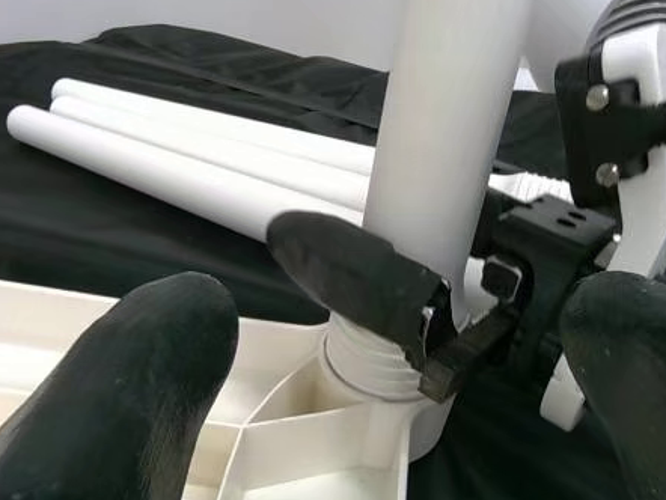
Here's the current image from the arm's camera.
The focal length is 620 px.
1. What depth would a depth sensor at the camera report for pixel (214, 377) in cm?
Close to 8.7 centimetres.
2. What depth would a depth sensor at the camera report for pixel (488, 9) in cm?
Close to 14.6 centimetres.
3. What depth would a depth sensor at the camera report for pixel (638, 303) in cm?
Close to 8.3 centimetres.
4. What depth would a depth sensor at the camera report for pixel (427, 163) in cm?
Close to 16.9 centimetres.
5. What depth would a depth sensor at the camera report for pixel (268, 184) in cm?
Close to 33.0 centimetres.
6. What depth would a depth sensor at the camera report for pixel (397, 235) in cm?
Close to 18.1 centimetres.
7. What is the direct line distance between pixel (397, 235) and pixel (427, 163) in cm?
It's about 2.4 centimetres.
